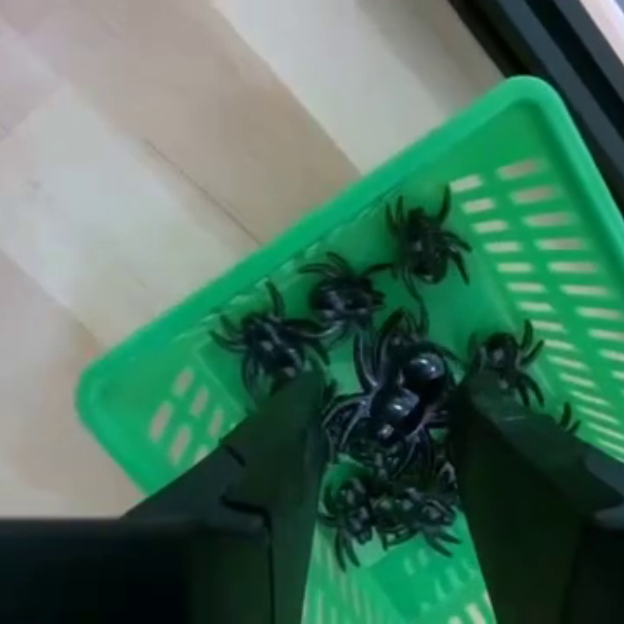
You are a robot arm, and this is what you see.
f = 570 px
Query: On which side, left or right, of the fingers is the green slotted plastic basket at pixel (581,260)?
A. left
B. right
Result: B. right
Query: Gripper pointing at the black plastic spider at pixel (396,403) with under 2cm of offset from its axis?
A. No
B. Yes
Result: A. No
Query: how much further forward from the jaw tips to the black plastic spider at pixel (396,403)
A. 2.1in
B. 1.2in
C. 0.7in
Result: A. 2.1in
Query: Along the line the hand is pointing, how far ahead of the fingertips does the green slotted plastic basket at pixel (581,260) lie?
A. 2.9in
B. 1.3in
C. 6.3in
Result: B. 1.3in
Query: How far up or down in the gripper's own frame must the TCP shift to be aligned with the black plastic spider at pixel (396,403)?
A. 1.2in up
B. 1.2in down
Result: B. 1.2in down
